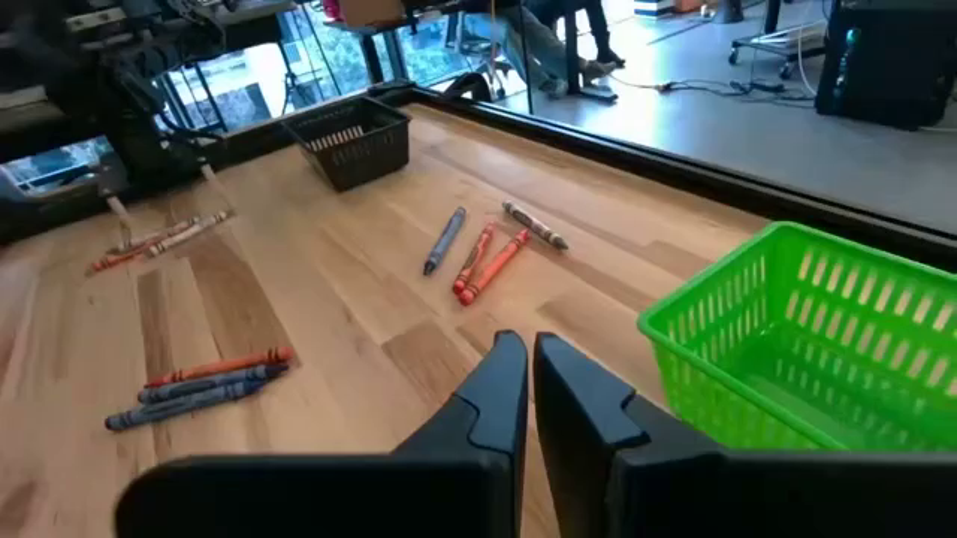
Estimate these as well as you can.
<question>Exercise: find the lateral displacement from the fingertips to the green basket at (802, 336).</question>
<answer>15.4 centimeters to the right.</answer>
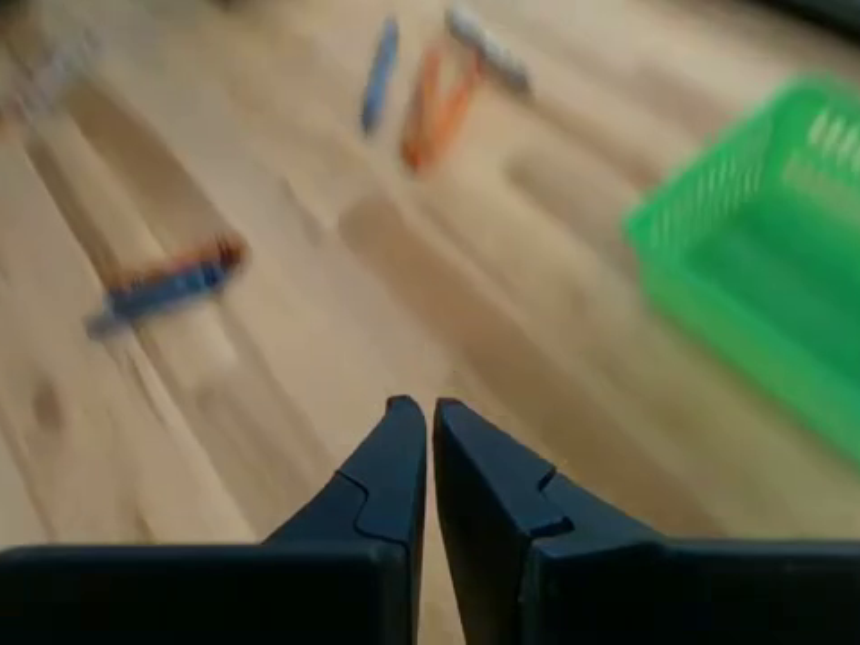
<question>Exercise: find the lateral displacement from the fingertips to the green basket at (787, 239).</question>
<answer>18.8 centimeters to the right.</answer>
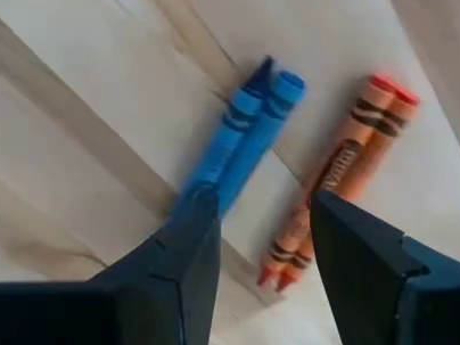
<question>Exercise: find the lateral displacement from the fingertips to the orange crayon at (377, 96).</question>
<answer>3.0 centimeters to the right.</answer>
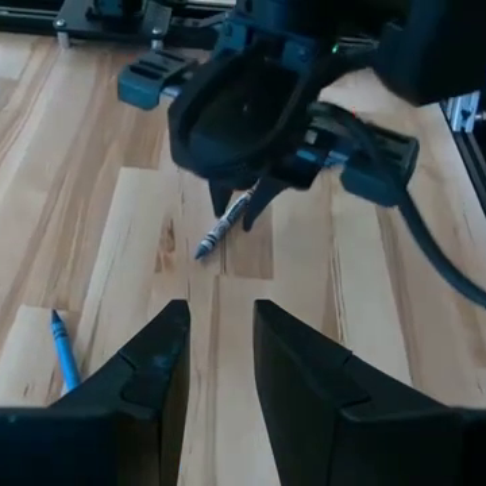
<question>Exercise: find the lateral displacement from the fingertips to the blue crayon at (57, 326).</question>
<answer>9.5 centimeters to the left.</answer>
